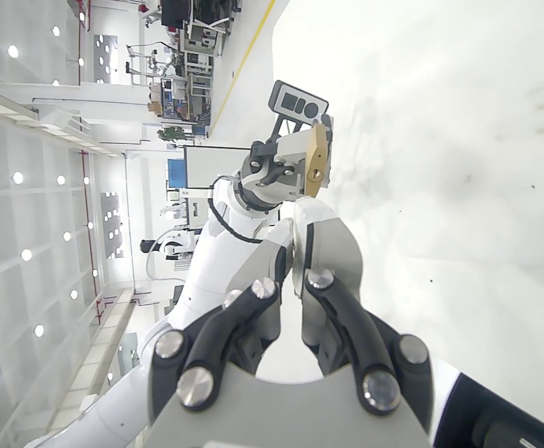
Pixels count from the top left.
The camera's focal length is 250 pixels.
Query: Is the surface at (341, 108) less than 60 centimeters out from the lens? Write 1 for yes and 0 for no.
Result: 1
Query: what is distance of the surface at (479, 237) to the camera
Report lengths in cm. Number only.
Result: 20.8
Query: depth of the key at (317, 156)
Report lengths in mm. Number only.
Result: 168
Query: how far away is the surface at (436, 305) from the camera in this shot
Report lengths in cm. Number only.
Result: 25.6
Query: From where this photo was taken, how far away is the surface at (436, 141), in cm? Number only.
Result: 23.8
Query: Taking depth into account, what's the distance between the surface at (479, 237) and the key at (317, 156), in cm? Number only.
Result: 16.4
